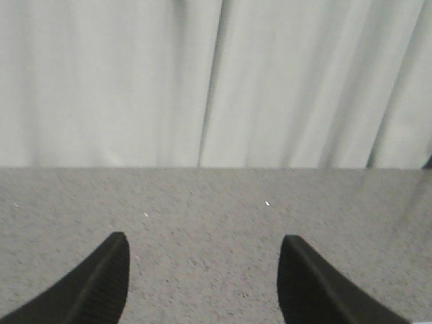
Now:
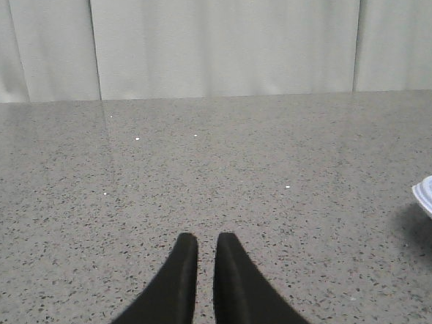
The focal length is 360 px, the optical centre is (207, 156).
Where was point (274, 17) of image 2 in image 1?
[118, 88]
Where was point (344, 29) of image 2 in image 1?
[193, 107]
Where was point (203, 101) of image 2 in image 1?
[24, 174]
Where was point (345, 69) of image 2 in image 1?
[191, 144]
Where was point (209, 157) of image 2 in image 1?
hidden
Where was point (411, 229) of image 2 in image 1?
out of view
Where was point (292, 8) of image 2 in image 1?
[139, 81]
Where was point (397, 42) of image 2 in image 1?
[241, 123]
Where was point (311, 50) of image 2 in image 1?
[158, 125]
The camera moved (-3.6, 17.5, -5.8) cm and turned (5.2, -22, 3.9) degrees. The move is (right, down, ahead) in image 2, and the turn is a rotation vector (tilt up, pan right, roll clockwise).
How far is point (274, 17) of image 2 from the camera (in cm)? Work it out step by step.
Same point in image 1: (118, 88)
Lens distortion: small
With the camera's turn undone = (118, 88) rotated by (-5.2, 22, -3.9) degrees = (255, 124)
Parallax in y = 124 - 17 = 107 px
Pixels from centre = 124 - 156 = -32 px
Depth = (focal length * move down - pixels from centre * move ahead) / parallax = (360 * 17.5 - (-32) * (-5.8)) / 107 = (6300 - 185.6) / 107 = 6114.4 / 107 = 57.1 cm
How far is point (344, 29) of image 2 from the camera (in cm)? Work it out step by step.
Same point in image 1: (193, 107)
Lens distortion: small
With the camera's turn undone = (193, 107) rotated by (-5.2, 22, -3.9) degrees = (333, 135)
Parallax in y = 135 - 29 = 106 px
Pixels from centre = 135 - 156 = -21 px
Depth = (focal length * move down - pixels from centre * move ahead) / parallax = (360 * 17.5 - (-21) * (-5.8)) / 106 = (6300 - 121.8) / 106 = 6178.2 / 106 = 58.3 cm
